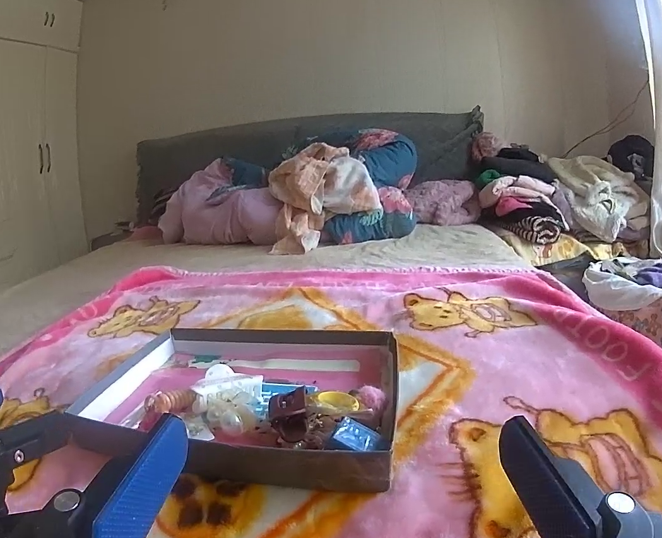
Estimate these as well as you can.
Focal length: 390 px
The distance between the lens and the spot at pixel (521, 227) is 1.53 m.
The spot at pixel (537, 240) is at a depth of 1.48 m.
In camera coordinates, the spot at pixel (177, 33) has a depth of 2.29 m.
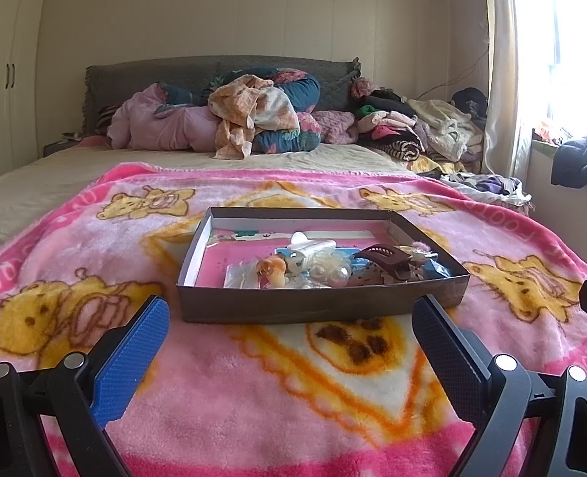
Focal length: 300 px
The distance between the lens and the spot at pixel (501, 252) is 0.43 m.
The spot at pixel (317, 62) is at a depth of 2.02 m.
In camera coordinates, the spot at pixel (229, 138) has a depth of 1.20 m.
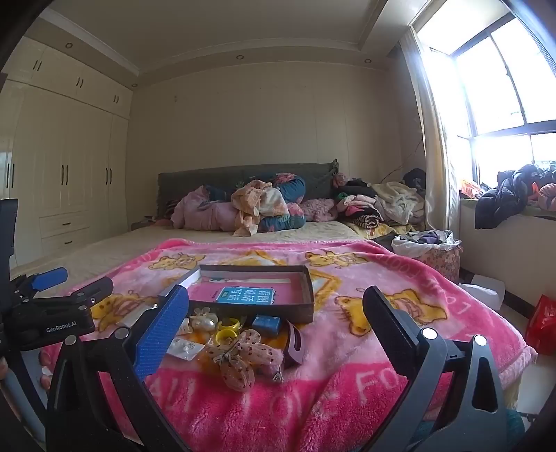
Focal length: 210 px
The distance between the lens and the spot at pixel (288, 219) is 1.49 m.
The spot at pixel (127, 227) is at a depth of 2.67 m.
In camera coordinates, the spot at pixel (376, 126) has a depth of 2.36 m.
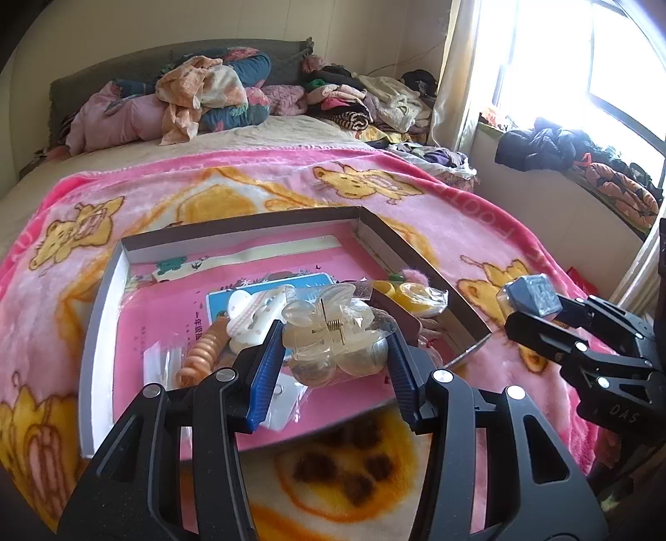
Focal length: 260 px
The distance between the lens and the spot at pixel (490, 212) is 0.45 m.
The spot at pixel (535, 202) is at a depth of 1.17 m.
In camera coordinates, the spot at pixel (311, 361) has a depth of 0.09 m.
